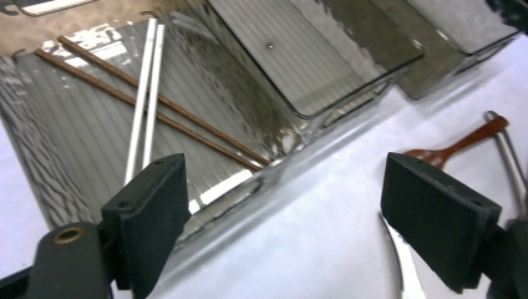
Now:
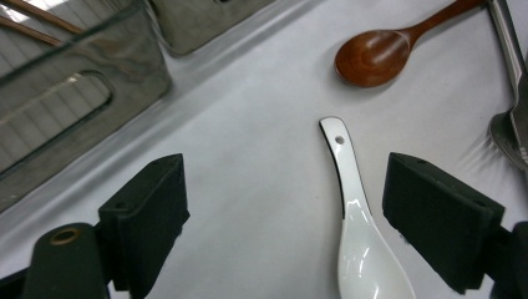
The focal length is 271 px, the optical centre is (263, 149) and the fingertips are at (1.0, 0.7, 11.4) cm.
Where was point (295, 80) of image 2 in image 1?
[361, 180]
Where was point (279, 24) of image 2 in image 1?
[349, 138]
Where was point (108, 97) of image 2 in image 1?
[254, 190]
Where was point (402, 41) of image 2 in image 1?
[438, 160]
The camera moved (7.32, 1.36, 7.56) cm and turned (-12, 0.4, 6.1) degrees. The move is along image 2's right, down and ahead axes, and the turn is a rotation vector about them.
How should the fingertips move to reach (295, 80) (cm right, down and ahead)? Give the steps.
Same point in image 1: (361, 180)
Lens distortion: small
With the camera's turn undone = (361, 180) rotated by (12, -0.4, -6.1) degrees = (359, 113)
Shift in x = 359 - 295 = 64 px
Pixels from centre = 359 - 263 = 96 px
Depth = (focal length × move right - pixels from centre × move ahead) / shift = (271 × 7.32 - 96 × 7.56) / 64 = (1983.72 - 725.76) / 64 = 1257.96 / 64 = 19.7 cm
Right of the camera = (x - centre x) × depth / focal length = (295 - 263) × 19.7 / 271 = 2.3 cm
Down from the camera = (y - centre y) × depth / focal length = (80 - 149) × 19.7 / 271 = -5.0 cm
From the fingertips = (right, down, depth) - fingertips = (2.3, -5.0, 19.7) - (1.0, 0.7, 11.4) = (1.3, -5.7, 8.3) cm
Between the fingers? no
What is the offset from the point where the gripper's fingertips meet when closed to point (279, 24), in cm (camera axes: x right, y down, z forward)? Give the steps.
Same point in image 1: (349, 138)
Lens distortion: small
With the camera's turn undone = (349, 138) rotated by (12, -0.4, -6.1) degrees = (345, 71)
Shift in x = 345 - 279 = 66 px
Pixels from centre = 345 - 263 = 82 px
Depth = (focal length × move right - pixels from centre × move ahead) / shift = (271 × 7.32 - 82 × 7.56) / 66 = (1983.72 - 619.92) / 66 = 1363.8 / 66 = 20.7 cm
Right of the camera = (x - centre x) × depth / focal length = (279 - 263) × 20.7 / 271 = 1.2 cm
Down from the camera = (y - centre y) × depth / focal length = (24 - 149) × 20.7 / 271 = -9.5 cm
From the fingertips = (right, down, depth) - fingertips = (1.2, -9.5, 20.7) - (1.0, 0.7, 11.4) = (0.2, -10.2, 9.3) cm
Between the fingers? no
